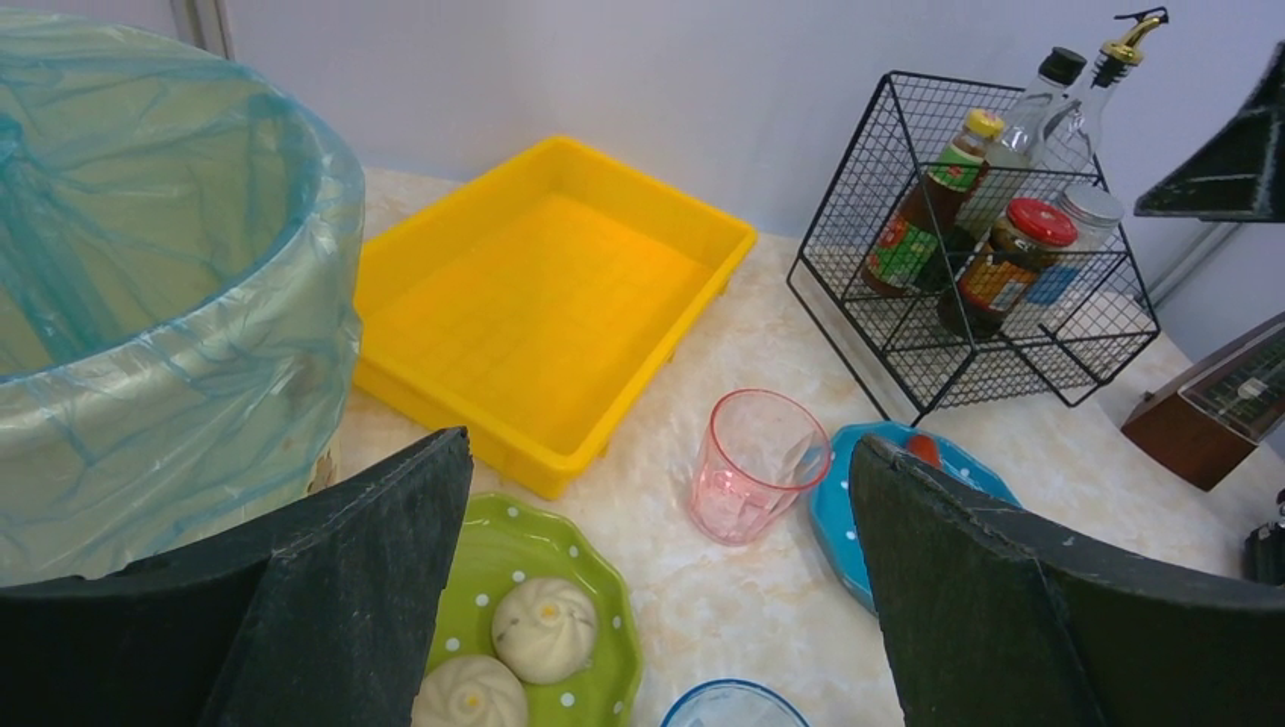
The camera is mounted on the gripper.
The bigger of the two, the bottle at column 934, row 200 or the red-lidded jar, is the bottle.
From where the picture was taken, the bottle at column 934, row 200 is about 0.614 meters away.
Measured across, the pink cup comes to 0.110 meters.
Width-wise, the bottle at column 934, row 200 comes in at 0.048 meters.
